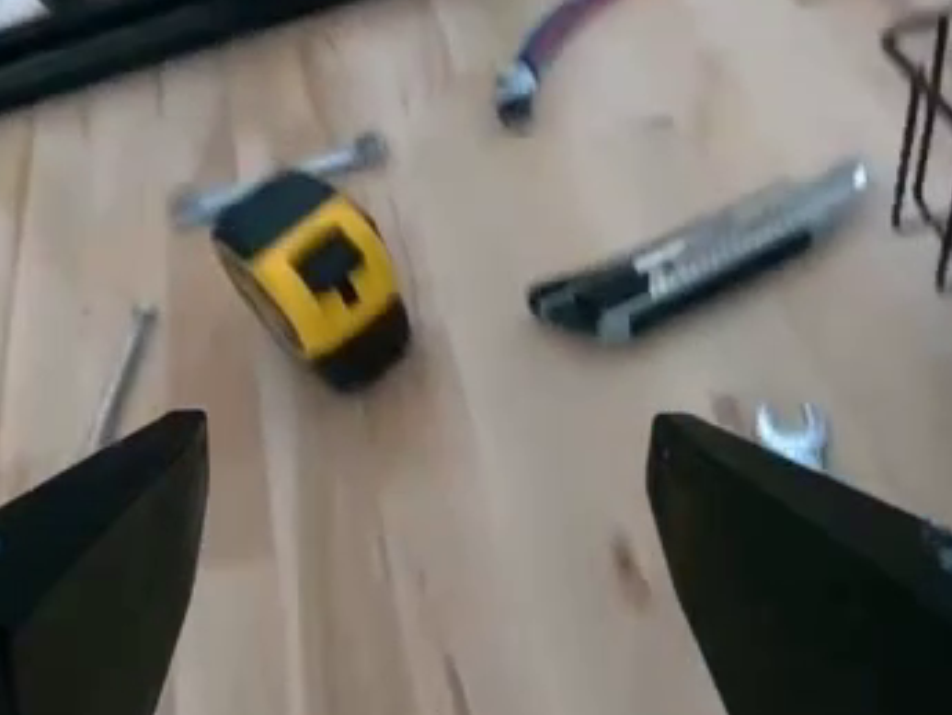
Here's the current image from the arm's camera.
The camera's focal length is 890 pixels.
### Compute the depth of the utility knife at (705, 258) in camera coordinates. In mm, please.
364 mm

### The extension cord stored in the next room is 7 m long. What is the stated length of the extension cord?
7 m

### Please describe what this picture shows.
The picture is a slightly blurred view between two dark gripper fingers of a pale wooden surface on which assorted hand tools and metal items are scattered.

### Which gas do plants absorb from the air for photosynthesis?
Carbon dioxide

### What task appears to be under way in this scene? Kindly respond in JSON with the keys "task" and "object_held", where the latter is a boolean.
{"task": "moving an open gripper over scattered tools, possibly to pick one up", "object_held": false}

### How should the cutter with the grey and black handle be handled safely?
Grip it by the handle and keep the blade retracted when it is not in use.

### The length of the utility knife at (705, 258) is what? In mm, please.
145 mm

